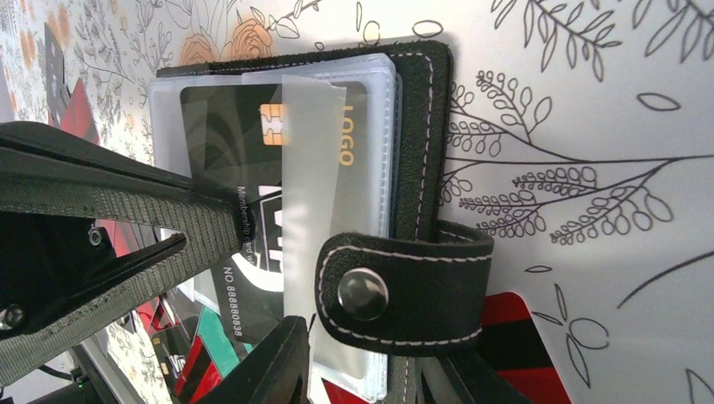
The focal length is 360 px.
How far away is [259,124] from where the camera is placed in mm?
109

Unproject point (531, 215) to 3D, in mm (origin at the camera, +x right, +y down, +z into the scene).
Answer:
(36, 2, 74)

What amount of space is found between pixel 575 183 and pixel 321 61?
0.068 m

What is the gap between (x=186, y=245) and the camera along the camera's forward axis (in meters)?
0.105

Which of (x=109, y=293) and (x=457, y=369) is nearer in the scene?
(x=457, y=369)

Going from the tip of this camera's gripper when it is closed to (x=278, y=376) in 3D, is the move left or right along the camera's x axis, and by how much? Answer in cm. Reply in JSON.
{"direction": "left", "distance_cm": 1.7}

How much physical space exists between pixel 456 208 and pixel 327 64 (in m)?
0.049

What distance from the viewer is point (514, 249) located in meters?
0.078

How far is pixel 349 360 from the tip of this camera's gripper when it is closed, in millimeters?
16

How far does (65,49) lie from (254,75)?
0.940 ft

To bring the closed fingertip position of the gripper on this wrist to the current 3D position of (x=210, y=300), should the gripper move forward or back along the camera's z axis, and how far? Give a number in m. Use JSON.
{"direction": "forward", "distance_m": 0.056}

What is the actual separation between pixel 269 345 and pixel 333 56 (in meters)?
0.072

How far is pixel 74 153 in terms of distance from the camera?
0.352 feet

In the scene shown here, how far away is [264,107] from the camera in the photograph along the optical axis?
106 mm

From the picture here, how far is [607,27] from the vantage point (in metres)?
0.061

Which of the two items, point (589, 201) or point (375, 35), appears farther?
point (375, 35)

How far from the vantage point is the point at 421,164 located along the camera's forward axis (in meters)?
0.084

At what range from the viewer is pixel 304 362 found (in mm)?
90

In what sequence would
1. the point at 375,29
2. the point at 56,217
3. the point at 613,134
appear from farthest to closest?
the point at 56,217, the point at 375,29, the point at 613,134

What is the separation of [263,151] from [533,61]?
0.249ft

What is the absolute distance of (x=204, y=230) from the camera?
10.4 centimetres

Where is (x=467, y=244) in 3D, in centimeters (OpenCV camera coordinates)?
(2.1, 0.8, 7.0)

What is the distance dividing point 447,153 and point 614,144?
0.032m

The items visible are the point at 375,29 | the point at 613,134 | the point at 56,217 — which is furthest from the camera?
the point at 56,217

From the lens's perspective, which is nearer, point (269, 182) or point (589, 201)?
point (589, 201)

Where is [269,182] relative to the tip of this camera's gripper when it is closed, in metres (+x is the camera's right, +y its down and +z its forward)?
(-0.029, -0.041, 0.015)

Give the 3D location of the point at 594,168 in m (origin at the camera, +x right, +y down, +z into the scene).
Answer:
(0.043, -0.007, 0.065)
